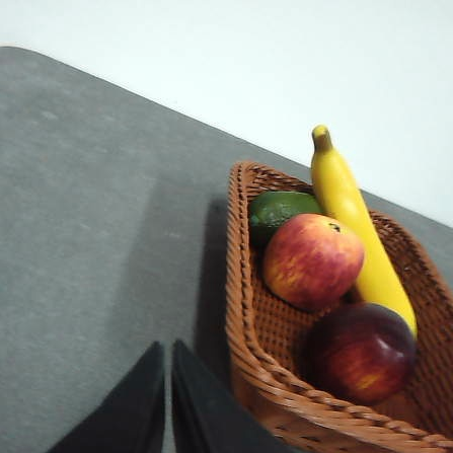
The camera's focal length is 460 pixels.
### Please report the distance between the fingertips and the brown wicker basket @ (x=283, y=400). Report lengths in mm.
110 mm from the fingertips.

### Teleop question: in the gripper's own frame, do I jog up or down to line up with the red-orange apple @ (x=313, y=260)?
Go down.

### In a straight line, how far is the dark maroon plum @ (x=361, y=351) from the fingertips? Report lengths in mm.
That's about 184 mm.

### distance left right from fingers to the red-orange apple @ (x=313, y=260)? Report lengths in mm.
My estimate is 103 mm to the right.

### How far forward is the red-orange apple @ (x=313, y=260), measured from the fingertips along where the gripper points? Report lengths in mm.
Around 199 mm forward.

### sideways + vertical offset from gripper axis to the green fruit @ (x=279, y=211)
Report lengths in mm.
In the gripper frame, pointing the fingers straight at the green fruit @ (x=279, y=211) calls for a shift of 93 mm to the right and 40 mm down.

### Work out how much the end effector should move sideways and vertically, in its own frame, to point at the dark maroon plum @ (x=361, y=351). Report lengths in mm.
It's 110 mm to the right and 81 mm down in the gripper's frame.

